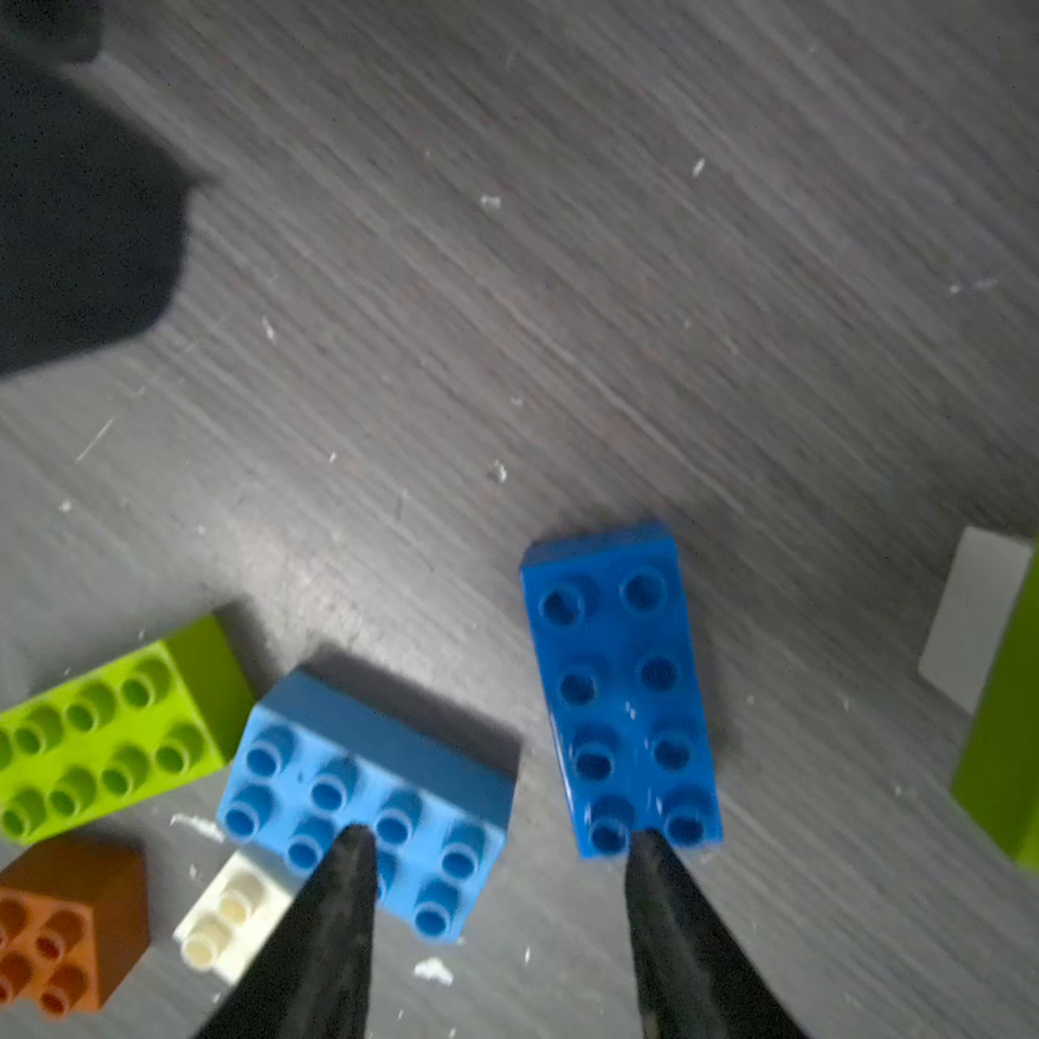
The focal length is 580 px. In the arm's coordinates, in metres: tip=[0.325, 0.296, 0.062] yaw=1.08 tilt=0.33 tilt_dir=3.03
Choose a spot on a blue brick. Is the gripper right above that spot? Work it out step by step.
Blue brick: at (603, 582)
Where the gripper would land: (571, 770)
Error right in the image ≈ 0.005 m
Error up in the image ≈ 0.037 m
Image right, in the arm's axes = (cos(yaw), sin(yaw)) = (cos(1.08), sin(1.08)) = (0.471, 0.882)
Image up, in the arm's axes = (-sin(yaw), cos(yaw)) = (-0.882, 0.471)
Move = error right · image right + error up · image up = 0.005 · (0.471, 0.882) + 0.037 · (-0.882, 0.471) = (-0.030, 0.022) m
New position = tip + move = (0.325, 0.296) + (-0.030, 0.022) = (0.295, 0.318) m
Distance to move = √((-0.030)² + 0.022²) = 0.037 m
Lined up (within 0.02 m)? 0.037 ≥ 0.02, so no
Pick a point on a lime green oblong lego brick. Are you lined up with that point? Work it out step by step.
Lime green oblong lego brick: at (136, 726)
Where the gripper would land: (571, 770)
Error right in the image ≈ -0.101 m
Error up in the image ≈ 0.000 m
Image right, in the arm's axes = (cos(yaw), sin(yaw)) = (cos(1.08), sin(1.08)) = (0.471, 0.882)
Image up, in the arm's axes = (-sin(yaw), cos(yaw)) = (-0.882, 0.471)
Move = error right · image right + error up · image up = -0.101 · (0.471, 0.882) + 0.000 · (-0.882, 0.471) = (-0.048, -0.089) m
New position = tip + move = (0.325, 0.296) + (-0.048, -0.089) = (0.277, 0.207) m
Distance to move = √((-0.048)² + (-0.089)²) = 0.101 m
Lined up (within 0.02 m)? 0.101 ≥ 0.02, so no
